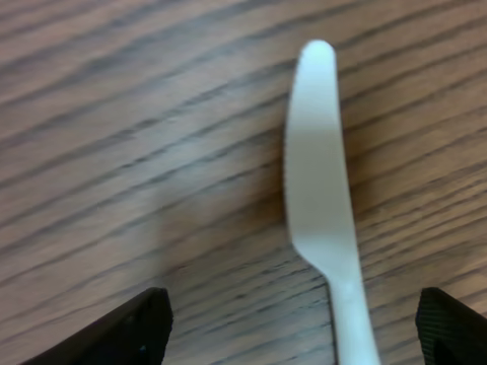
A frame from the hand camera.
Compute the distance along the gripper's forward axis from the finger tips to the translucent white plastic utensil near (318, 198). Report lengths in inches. 1.4 inches
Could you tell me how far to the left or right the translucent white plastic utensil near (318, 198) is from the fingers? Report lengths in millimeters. right 10 millimeters
